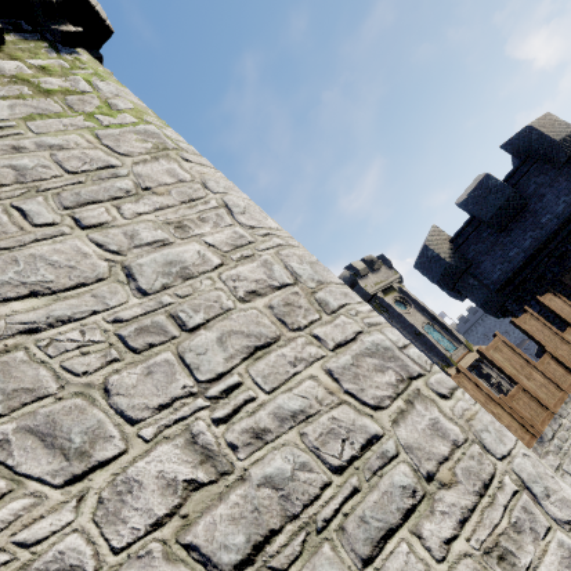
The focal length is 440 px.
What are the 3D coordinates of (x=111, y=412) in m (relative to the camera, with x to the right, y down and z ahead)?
(-1.08, 0.79, 2.64)

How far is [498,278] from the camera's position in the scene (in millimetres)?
16696

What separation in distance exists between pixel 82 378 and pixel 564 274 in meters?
17.5

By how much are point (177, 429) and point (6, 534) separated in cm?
101

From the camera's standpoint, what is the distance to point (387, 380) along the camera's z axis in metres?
3.51

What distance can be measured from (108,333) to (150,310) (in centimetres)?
38

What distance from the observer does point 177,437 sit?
2.64 meters

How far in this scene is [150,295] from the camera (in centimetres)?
345

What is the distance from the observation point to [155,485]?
2.38m

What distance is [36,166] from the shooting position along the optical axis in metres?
4.23

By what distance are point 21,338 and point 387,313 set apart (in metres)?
41.9

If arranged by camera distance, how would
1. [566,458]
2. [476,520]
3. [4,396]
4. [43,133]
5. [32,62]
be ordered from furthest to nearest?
[566,458] → [32,62] → [43,133] → [476,520] → [4,396]

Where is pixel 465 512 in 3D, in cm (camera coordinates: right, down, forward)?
(121, 153, 282)

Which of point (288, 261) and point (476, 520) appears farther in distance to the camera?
point (288, 261)

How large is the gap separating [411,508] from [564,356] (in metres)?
11.1

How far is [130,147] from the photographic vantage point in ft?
16.2

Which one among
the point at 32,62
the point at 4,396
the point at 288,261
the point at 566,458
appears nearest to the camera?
the point at 4,396

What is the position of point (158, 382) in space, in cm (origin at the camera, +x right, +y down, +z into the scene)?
(-86, 66, 289)

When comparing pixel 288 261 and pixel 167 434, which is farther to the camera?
pixel 288 261

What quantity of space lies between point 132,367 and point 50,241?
1.39 meters

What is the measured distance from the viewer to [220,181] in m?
5.10

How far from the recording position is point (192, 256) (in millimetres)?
3940

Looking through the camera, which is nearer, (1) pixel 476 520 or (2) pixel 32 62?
(1) pixel 476 520
